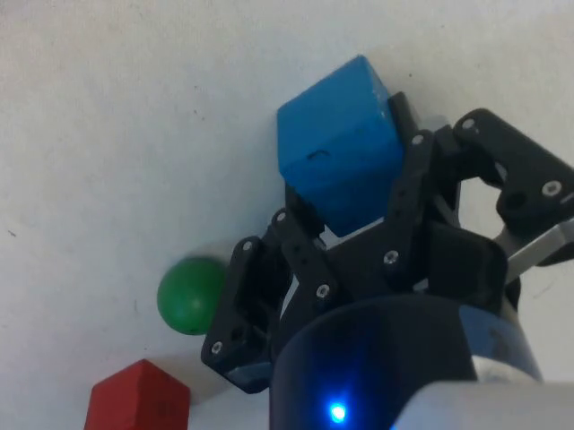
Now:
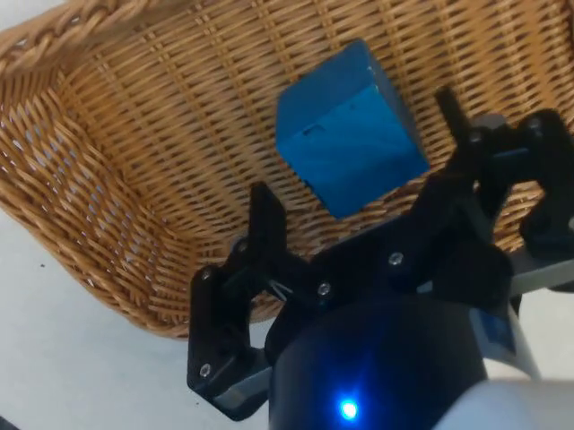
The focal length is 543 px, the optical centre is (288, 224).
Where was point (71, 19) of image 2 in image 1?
out of view
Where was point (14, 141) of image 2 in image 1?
out of view
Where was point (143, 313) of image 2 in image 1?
out of view
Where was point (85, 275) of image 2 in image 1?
out of view
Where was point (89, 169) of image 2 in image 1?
out of view
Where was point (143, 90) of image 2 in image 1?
out of view
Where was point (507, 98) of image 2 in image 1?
out of view
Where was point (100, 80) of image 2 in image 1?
out of view
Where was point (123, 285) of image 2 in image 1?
out of view
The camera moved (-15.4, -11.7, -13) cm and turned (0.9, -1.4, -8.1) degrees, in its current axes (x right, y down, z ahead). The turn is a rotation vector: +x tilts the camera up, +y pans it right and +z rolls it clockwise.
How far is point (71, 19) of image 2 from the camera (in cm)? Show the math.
Match in image 1: out of view, so can't triangulate
Depth ~ 20.6 cm
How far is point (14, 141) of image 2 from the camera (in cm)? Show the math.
Match in image 1: out of view, so can't triangulate
Depth ~ 26.0 cm
